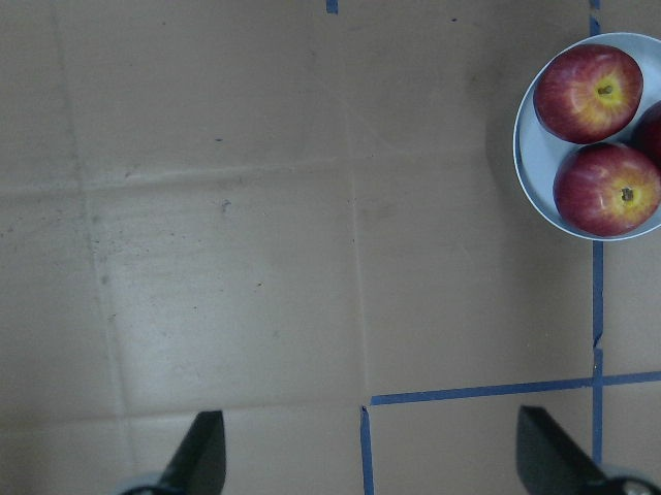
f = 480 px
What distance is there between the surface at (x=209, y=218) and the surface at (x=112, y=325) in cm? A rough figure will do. 14
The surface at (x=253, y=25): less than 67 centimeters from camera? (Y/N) Y
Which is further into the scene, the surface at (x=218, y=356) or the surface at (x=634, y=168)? surface at (x=218, y=356)
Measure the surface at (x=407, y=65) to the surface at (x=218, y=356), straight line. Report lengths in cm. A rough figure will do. 33
